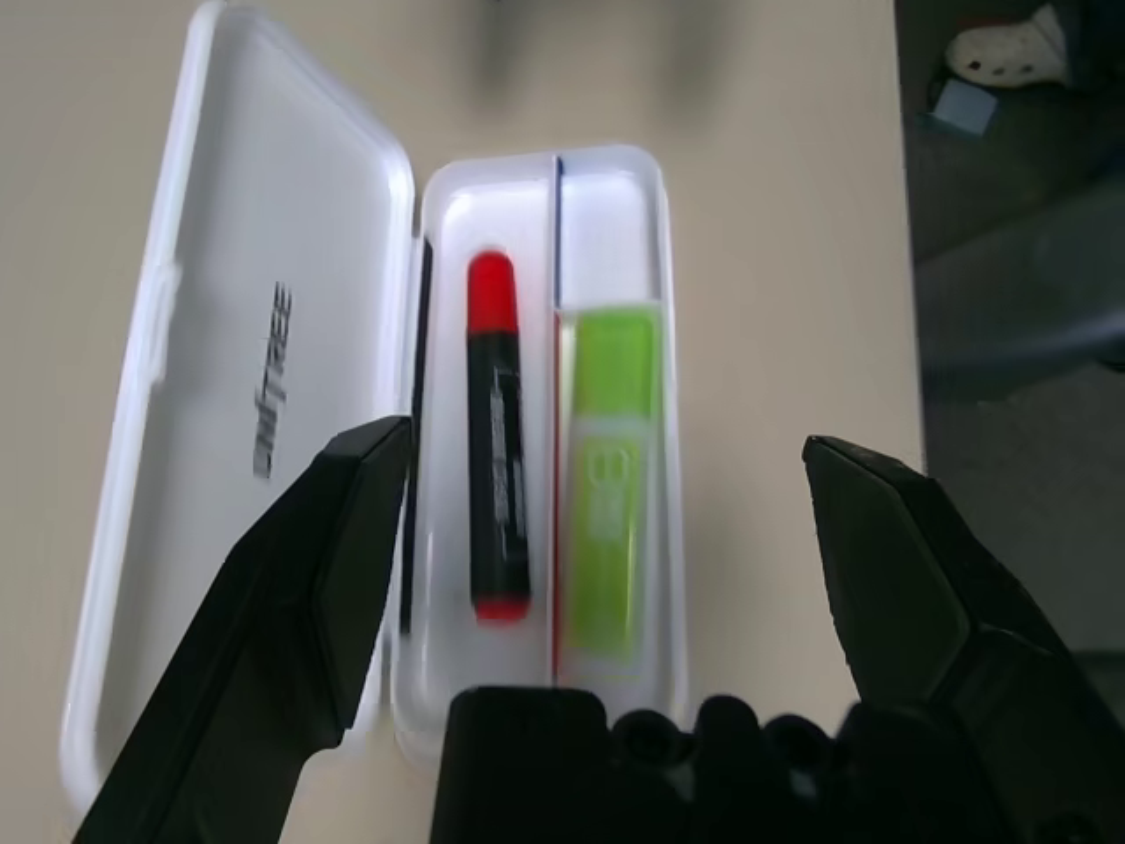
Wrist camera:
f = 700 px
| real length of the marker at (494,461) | 0.123 m |
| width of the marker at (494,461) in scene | 0.016 m |
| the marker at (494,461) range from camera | 0.215 m |
